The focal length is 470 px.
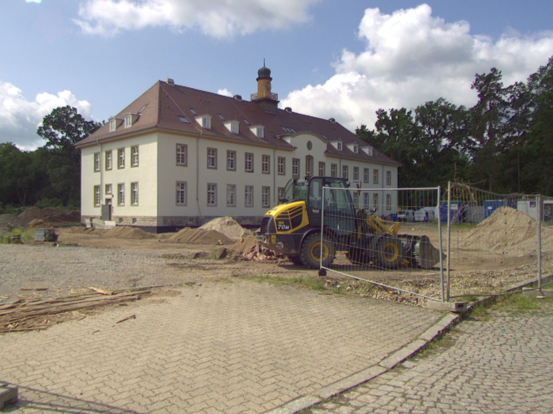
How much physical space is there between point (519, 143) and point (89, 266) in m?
79.1

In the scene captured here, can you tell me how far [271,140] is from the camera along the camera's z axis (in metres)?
58.8

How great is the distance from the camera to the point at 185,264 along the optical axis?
1310cm

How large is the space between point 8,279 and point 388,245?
9.97 metres

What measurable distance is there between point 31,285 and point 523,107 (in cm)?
9053

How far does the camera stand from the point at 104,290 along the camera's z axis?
8.24m

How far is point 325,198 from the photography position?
37.3 ft

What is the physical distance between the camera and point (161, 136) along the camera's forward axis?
149 ft

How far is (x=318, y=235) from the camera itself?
1312 centimetres

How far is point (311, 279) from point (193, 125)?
41.9 meters

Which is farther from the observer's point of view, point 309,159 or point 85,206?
point 309,159

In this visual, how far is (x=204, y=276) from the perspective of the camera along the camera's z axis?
33.9 feet

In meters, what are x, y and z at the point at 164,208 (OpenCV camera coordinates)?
(-11.12, 0.13, 45.43)

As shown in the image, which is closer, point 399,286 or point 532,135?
point 399,286

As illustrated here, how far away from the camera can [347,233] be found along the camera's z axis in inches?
529

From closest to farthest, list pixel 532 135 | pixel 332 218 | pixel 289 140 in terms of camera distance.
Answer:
pixel 332 218 < pixel 289 140 < pixel 532 135

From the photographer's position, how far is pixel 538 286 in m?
10.6

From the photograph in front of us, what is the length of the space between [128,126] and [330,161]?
98.0 feet

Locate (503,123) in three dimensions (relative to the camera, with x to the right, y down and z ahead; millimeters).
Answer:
(34128, -12300, 78406)

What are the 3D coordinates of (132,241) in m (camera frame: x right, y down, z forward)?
(-10.03, 2.31, 31.72)

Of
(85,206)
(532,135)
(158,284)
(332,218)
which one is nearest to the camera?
(158,284)

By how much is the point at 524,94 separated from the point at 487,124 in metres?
6.14
